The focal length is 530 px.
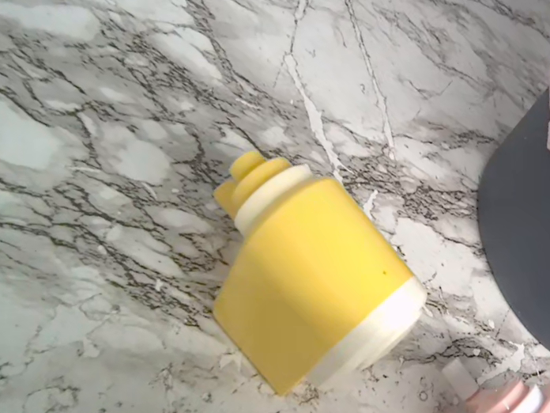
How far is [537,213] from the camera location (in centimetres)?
26.7

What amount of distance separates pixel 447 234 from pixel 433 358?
79mm

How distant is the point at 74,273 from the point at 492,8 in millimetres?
375

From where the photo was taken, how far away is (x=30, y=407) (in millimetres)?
220

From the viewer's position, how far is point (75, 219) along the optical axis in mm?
258

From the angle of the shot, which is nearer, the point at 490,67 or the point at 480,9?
the point at 490,67

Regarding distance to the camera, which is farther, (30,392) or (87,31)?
(87,31)

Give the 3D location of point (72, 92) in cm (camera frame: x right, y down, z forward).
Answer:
(-7.7, -4.2, 28.6)

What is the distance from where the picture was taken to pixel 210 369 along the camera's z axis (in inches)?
9.51

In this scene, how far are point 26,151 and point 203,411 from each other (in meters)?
0.118

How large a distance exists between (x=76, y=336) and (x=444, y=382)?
0.164 metres

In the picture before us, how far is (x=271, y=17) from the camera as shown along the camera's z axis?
35.2 cm

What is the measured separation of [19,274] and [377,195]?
165 millimetres

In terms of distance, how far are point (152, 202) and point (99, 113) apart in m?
0.042

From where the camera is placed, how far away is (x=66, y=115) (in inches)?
11.04

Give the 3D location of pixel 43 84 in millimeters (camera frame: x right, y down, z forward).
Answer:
(-87, -44, 284)

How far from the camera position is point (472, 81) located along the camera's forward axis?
395mm

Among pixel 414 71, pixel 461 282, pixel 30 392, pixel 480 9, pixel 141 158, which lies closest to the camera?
pixel 30 392

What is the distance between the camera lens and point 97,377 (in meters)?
0.229

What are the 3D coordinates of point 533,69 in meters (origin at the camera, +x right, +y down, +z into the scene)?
(0.215, -0.115, 0.433)

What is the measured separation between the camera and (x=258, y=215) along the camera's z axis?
0.206 meters

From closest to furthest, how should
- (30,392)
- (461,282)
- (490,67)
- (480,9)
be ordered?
(30,392)
(461,282)
(490,67)
(480,9)

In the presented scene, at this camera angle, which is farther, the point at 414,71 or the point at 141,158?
the point at 414,71
